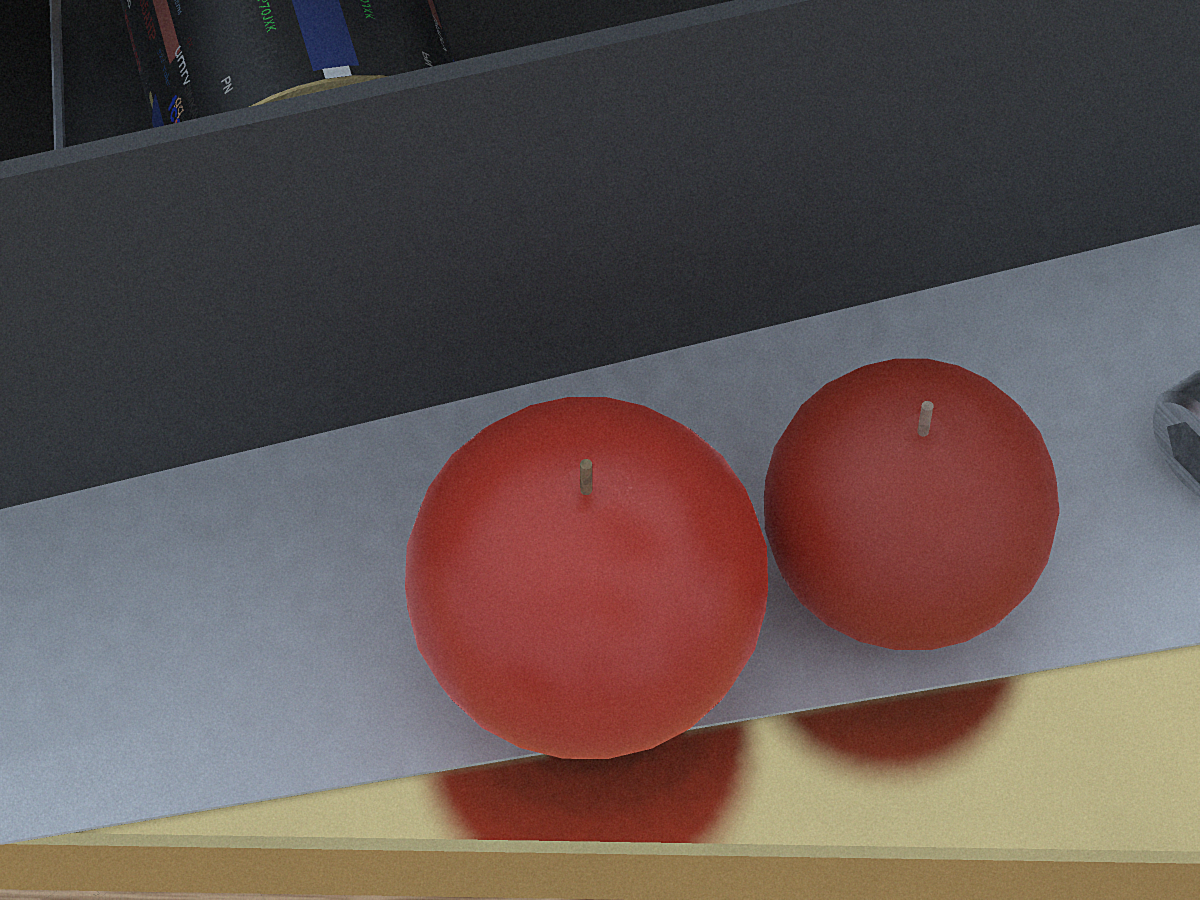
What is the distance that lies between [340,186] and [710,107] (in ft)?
0.27

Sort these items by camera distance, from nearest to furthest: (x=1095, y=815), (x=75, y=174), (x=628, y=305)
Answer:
(x=75, y=174)
(x=1095, y=815)
(x=628, y=305)

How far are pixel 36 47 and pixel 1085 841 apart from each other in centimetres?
33.2

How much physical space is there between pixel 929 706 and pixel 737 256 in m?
0.12

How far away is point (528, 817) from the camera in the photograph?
0.65m

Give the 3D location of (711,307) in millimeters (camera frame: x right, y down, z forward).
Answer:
(27, -34, 708)

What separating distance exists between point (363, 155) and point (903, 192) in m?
0.14

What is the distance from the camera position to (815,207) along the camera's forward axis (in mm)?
685

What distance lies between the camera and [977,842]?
65.0cm

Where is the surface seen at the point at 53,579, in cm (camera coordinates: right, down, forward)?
(-12.7, 3.0, 68.4)

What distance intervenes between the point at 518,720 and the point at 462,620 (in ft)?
0.08

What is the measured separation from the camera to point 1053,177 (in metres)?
0.70

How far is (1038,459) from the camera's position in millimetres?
643

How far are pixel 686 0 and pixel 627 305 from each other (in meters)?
0.12

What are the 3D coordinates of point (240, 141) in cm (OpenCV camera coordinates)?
(-7.4, -6.4, 60.7)

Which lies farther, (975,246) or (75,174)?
(975,246)

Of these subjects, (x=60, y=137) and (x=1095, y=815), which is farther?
(x=60, y=137)

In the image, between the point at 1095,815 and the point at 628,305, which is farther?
the point at 628,305

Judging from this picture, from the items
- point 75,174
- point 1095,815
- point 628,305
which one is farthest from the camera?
point 628,305

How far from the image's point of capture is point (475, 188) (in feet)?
2.11

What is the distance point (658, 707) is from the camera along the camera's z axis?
2.023 feet

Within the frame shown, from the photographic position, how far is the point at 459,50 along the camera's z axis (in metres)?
0.77

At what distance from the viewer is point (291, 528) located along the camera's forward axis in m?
0.69
